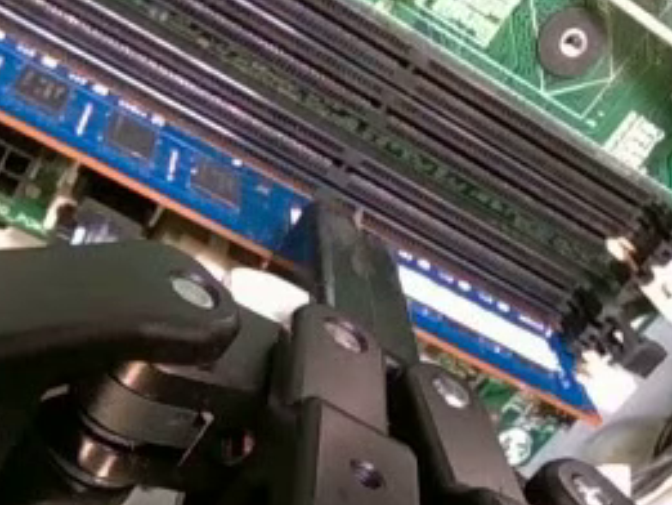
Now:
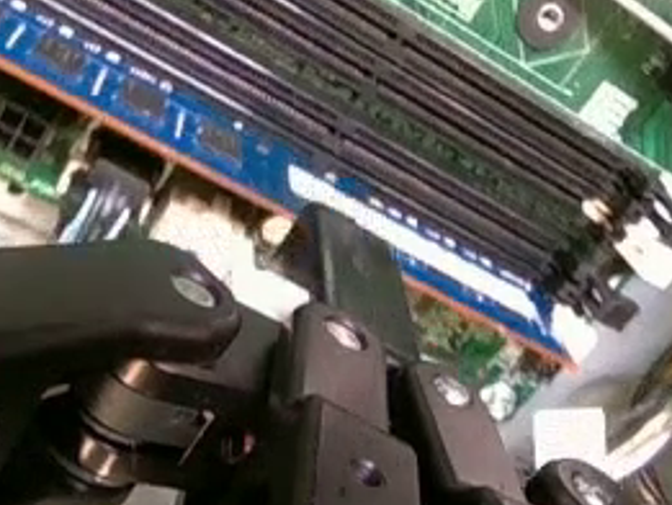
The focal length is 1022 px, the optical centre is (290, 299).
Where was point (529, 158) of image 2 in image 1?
[548, 192]
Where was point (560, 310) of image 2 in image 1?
[582, 359]
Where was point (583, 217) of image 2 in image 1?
[606, 255]
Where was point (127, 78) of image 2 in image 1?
[114, 114]
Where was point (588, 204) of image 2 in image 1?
[612, 242]
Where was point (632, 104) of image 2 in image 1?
[659, 135]
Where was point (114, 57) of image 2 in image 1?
[101, 91]
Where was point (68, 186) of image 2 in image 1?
[54, 223]
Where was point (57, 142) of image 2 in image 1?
[43, 176]
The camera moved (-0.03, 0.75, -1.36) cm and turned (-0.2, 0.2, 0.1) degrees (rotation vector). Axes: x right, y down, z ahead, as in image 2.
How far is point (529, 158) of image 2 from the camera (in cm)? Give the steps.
In image 1: (548, 192)
Lens distortion: small
Corrected for the turn = (548, 192) rotated by (0.2, -0.2, -0.1) degrees = (544, 188)
Disparity in y = 188 - 158 = 30 px
Pixels from centre = 188 - 299 = -111 px
Depth = (focal length · move down - pixels from centre · move ahead) / disparity = (1022 · 0.75 - (-111) · (-1.36)) / 30 = (766.5 - 150.96) / 30 = 615.54 / 30 = 20.5 cm
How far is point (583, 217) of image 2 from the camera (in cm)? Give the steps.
In image 1: (606, 255)
Lens distortion: small
Corrected for the turn = (606, 255) rotated by (0.2, -0.2, -0.1) degrees = (602, 251)
Disparity in y = 251 - 217 = 34 px
Pixels from centre = 251 - 299 = -48 px
Depth = (focal length · move down - pixels from centre · move ahead) / disparity = (1022 · 0.75 - (-48) · (-1.36)) / 34 = (766.5 - 65.28) / 34 = 701.22 / 34 = 20.6 cm
